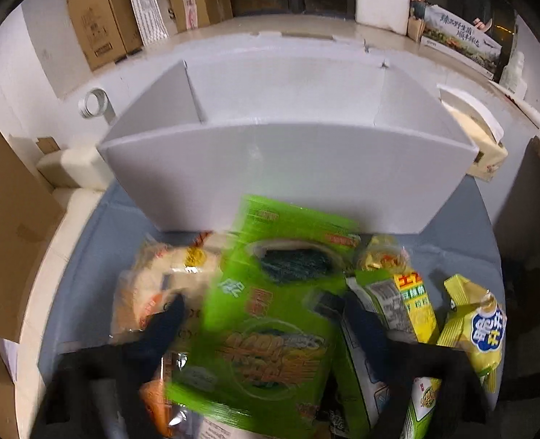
Comparing how far the spot at [259, 355] and the spot at [304, 274] are from the camera, the farther is the spot at [304, 274].
The 3D distance between the spot at [296, 284] and the spot at [322, 306] comes to 1.8 centimetres.
Seen from the camera, the spot at [260, 45] lies at a depth of 29.8 centimetres.
Between the spot at [277, 151] and the spot at [259, 355], the distance is 11.0 centimetres.
Looking at the spot at [322, 306] and the spot at [381, 338], the one further back is the spot at [322, 306].
From the viewpoint of this photo, the spot at [277, 151] is 12.5 centimetres away.
